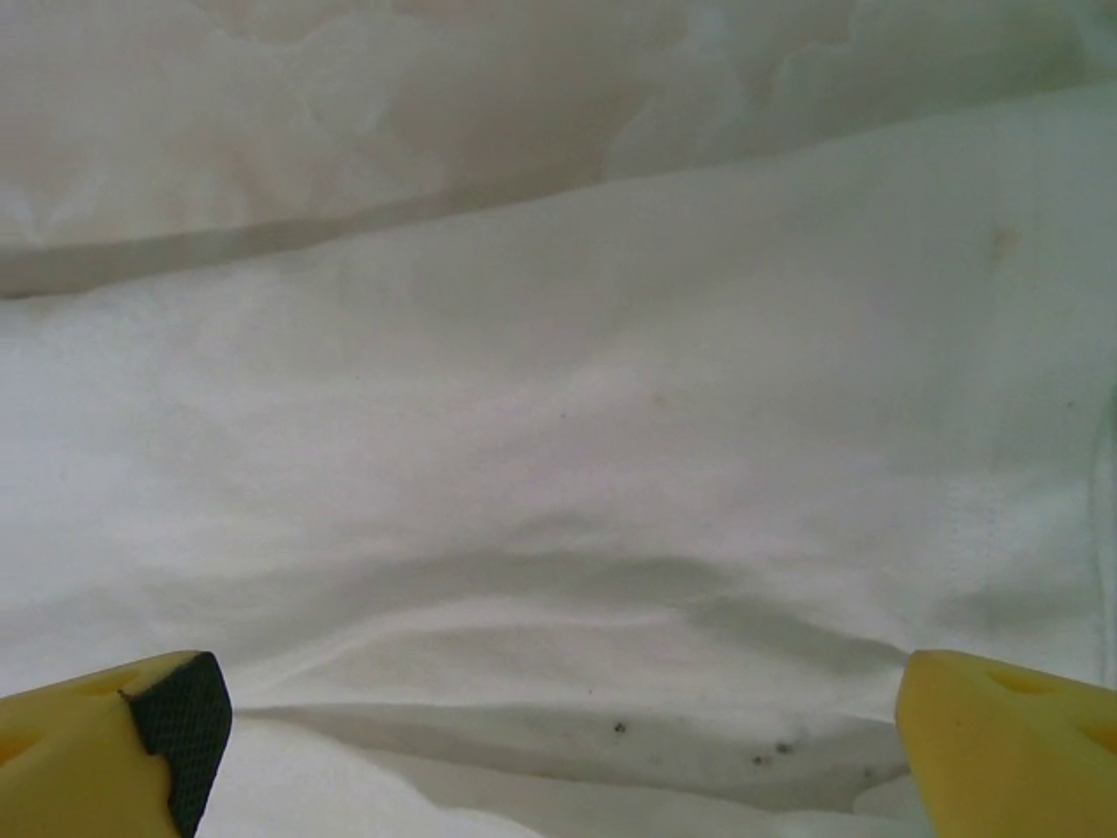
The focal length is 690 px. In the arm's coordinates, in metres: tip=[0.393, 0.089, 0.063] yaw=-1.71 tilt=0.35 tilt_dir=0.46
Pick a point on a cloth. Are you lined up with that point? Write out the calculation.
Cloth: pixel (564, 514)
Where the gripper would land: (610, 557)
Offset right in the picture: about -0.009 m
Offset up in the picture: about 0.009 m
Picture right, in the arm's axes = (cos(yaw), sin(yaw)) = (cos(-1.71), sin(-1.71)) = (-0.139, -0.990)
Picture up, in the arm's axes = (-sin(yaw), cos(yaw)) = (0.990, -0.139)
Move = offset right * picture right + offset up * picture up = -0.009 * (-0.139, -0.990) + 0.009 * (0.990, -0.139) = (0.010, 0.008) m
Target = tip + move = (0.393, 0.089) + (0.010, 0.008) = (0.403, 0.097) m
Length of the move = sqrt(0.010^2 + 0.008^2) = 0.013 m
Lined up (within 0.02 m)? 0.013 < 0.02, so yes
